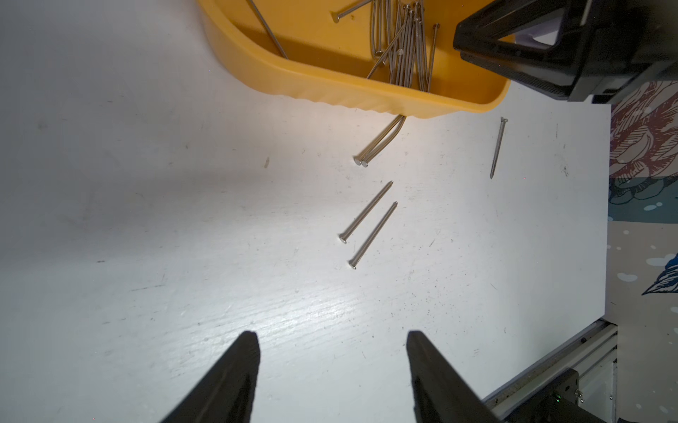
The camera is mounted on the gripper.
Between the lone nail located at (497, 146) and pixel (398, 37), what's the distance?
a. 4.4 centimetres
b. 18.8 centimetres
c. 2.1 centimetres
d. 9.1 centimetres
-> b
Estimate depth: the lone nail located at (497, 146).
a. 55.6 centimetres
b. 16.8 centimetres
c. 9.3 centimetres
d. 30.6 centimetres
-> d
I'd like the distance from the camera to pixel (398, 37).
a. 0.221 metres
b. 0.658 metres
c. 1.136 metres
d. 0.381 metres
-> a
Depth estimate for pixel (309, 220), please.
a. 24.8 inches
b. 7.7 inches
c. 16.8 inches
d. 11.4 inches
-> b
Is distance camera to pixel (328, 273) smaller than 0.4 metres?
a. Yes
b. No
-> a
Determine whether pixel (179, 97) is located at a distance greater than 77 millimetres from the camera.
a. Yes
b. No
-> a
